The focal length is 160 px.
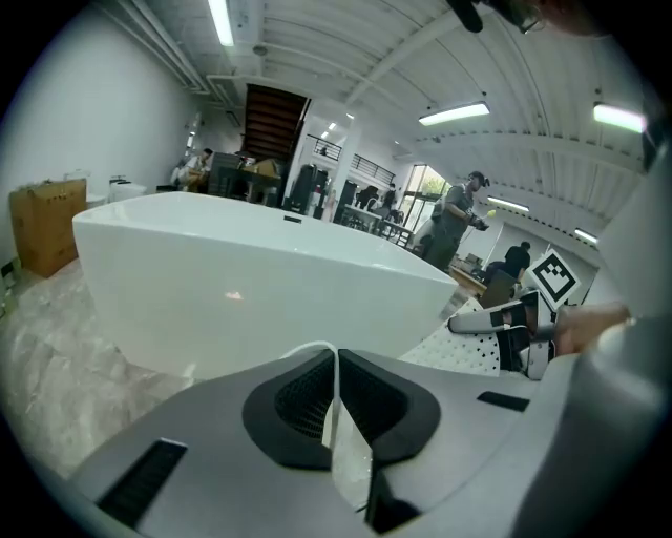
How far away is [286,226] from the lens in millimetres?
892

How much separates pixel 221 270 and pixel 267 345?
285 millimetres

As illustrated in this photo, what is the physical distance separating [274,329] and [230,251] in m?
0.258

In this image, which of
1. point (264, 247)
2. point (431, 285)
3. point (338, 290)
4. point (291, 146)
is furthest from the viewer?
point (291, 146)

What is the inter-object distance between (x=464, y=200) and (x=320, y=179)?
2.726 metres

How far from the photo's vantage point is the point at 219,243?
10.78 inches

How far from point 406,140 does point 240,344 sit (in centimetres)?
473.8

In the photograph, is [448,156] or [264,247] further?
[448,156]

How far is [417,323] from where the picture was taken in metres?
0.677

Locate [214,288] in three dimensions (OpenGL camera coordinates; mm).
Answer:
(-278, -42, -312)

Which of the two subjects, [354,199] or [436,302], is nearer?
[436,302]

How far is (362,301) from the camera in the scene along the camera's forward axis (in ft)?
1.578

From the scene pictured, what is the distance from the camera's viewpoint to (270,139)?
342.7 centimetres

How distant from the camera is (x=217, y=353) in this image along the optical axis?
40.8cm

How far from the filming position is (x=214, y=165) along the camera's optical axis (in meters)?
2.268

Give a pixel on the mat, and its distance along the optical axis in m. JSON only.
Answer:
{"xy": [462, 352], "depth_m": 0.163}

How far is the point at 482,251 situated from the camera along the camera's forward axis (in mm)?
4384

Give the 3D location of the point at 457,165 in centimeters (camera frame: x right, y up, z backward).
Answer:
(327.0, 282.6, -321.0)
